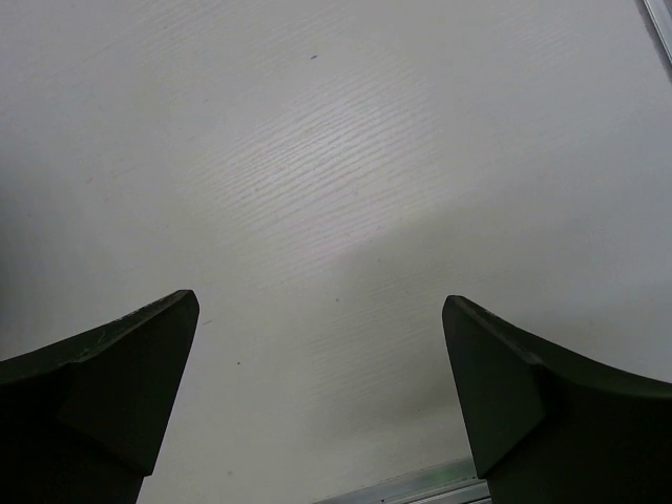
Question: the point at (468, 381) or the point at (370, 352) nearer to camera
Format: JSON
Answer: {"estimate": "point at (468, 381)"}

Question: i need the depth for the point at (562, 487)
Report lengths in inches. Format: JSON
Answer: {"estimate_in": 2.9}

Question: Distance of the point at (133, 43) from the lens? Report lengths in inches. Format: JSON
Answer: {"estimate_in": 12.4}

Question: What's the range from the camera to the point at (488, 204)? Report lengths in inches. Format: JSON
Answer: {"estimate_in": 10.7}

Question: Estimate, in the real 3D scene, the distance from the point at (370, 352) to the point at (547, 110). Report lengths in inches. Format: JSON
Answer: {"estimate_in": 7.8}

